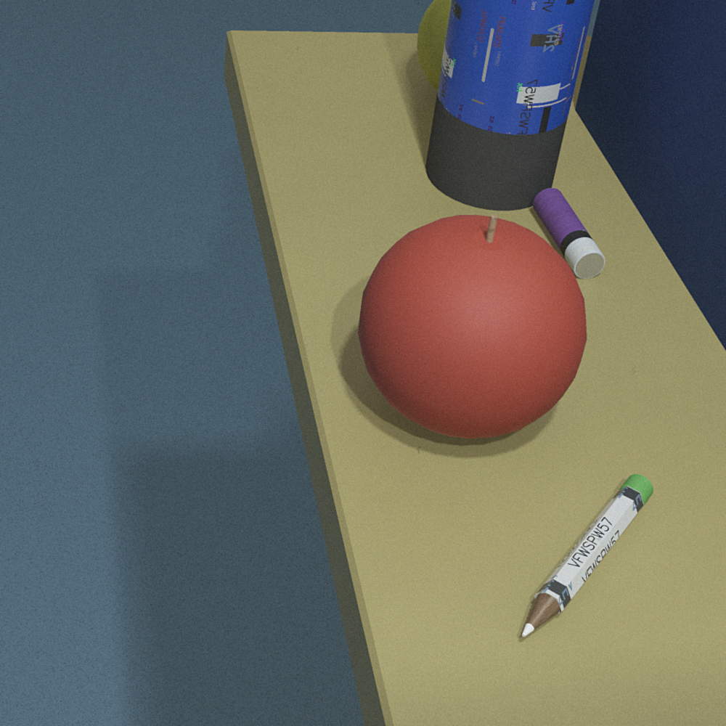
> What's farther from the viewpoint: the pencil located at (x=589, y=551) or the battery located at (x=568, y=233)?
battery
> How far off is the surface at (x=188, y=151) from whoever took this picture? Measure in cm. Number only.
228.6
> What's the length of the vector from the pencil located at (x=589, y=551) to the battery located at (x=568, y=233)? Measure in cm. Number only.
18.5
